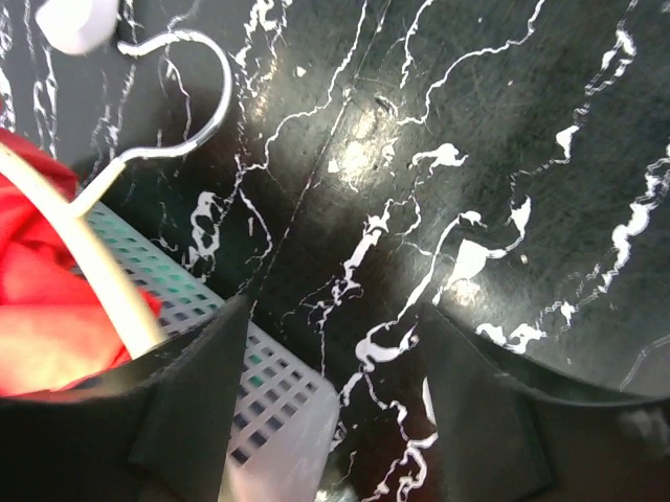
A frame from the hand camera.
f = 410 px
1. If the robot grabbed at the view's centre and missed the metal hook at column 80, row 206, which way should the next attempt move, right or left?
left
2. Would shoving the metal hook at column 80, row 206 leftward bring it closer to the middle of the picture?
no
